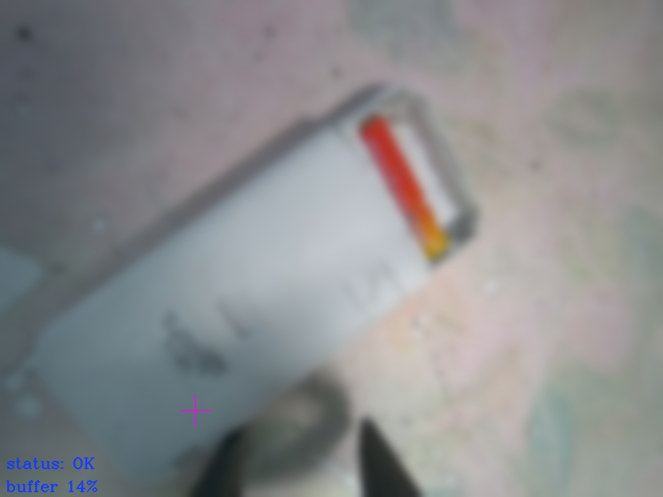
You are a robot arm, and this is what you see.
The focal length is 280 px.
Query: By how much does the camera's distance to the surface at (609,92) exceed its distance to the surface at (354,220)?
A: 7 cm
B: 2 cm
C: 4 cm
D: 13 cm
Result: C
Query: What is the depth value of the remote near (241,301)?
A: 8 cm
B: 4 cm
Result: A
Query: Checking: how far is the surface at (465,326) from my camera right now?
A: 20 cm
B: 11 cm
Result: B
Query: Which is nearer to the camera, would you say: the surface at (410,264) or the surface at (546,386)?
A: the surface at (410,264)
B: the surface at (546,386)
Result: A
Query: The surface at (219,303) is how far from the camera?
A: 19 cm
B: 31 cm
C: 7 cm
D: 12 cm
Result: C
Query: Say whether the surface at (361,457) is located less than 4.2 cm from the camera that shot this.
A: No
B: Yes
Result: A
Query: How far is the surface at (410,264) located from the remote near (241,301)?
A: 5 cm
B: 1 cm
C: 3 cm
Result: A
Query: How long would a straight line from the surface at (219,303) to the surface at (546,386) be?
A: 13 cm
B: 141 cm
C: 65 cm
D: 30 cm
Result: A
